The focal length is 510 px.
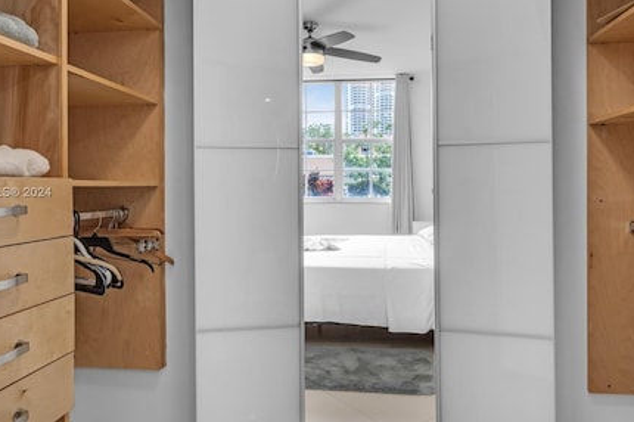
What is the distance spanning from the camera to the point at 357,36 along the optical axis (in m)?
4.73

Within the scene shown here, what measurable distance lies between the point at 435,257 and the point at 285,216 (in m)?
0.65

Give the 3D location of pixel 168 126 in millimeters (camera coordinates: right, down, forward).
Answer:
(-652, -376, 2272)

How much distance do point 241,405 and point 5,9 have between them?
165 centimetres

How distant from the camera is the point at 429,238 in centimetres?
503

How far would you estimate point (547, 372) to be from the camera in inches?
78.1

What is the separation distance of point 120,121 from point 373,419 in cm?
199

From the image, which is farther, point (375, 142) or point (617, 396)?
point (375, 142)

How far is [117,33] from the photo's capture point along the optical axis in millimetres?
2246

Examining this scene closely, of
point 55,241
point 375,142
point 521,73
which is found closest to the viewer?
point 55,241

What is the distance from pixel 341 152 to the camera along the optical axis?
22.5 feet

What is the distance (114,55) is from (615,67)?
6.97 feet

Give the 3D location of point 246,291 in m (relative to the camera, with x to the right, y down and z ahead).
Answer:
(-0.29, 0.34, 2.18)

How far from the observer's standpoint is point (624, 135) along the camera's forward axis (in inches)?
80.7

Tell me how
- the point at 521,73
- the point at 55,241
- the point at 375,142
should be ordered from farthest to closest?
the point at 375,142, the point at 521,73, the point at 55,241

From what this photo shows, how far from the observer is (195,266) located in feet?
7.18

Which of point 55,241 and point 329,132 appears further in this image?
point 329,132

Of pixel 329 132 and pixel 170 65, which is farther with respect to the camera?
pixel 329 132

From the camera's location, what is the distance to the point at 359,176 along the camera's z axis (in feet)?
22.5

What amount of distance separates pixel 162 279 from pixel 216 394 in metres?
0.54

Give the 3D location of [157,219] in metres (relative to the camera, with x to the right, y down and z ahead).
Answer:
(-0.70, 0.03, 2.27)

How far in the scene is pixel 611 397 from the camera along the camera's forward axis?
2.14 m

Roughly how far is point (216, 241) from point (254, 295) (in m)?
0.28
